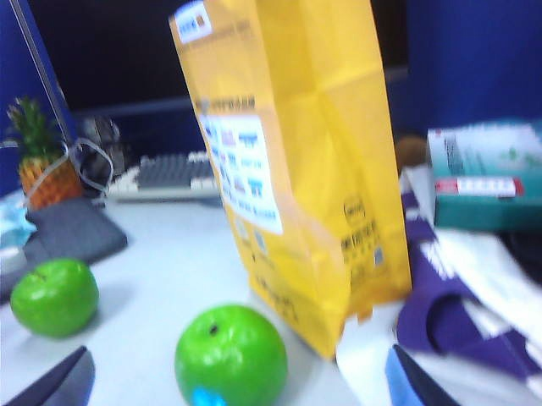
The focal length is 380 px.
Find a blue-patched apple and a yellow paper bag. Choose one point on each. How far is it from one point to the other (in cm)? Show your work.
Blue-patched apple: at (230, 356), depth ≈ 25.7 cm
Yellow paper bag: at (296, 161), depth ≈ 25.6 cm
Difference across the image ≈ 13.7 cm
Depth difference = 25.7 - 25.6 = 0.1 cm
Straight-line distance = sqrt(difference across the image^2 + depth difference^2) = sqrt(13.7^2 + 0.1^2) = 13.7 cm
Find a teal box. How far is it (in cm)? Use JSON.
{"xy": [487, 173], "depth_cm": 36.0}
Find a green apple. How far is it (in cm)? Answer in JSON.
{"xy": [53, 296], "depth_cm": 38.1}
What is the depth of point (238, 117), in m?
0.271
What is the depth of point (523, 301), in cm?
28.3
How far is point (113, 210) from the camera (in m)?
0.745
